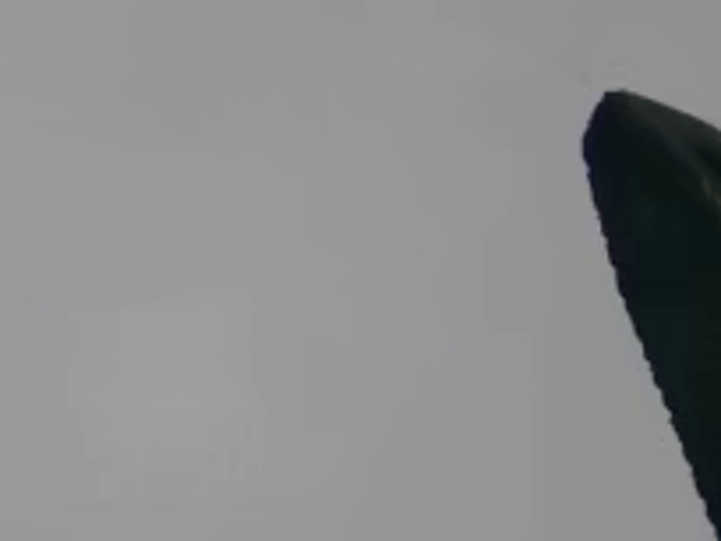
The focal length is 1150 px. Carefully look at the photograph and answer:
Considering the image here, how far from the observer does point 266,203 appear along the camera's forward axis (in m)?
0.327

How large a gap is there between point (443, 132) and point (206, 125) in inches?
2.88

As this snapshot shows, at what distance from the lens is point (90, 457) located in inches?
10.09

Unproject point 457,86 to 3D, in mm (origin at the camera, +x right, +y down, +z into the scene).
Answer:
(29, -59, 383)

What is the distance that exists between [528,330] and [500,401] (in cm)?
2.6

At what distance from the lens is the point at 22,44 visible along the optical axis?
34.9cm

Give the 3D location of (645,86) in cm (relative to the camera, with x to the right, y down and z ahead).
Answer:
(8.9, -6.1, 40.4)

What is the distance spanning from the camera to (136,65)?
35.5cm

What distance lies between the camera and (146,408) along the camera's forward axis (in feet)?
0.884

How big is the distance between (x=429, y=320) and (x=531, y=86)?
11.4 cm

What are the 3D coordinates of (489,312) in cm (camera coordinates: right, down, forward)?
(3.1, 1.0, 31.8)

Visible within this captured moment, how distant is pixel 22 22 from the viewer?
14.02 inches

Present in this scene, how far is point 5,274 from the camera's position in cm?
28.4

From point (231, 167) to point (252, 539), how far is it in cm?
11.8

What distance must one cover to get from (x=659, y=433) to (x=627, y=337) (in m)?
0.029

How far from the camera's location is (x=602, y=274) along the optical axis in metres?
0.338

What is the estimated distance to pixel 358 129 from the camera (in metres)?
0.358

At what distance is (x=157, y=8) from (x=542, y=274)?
0.151 meters
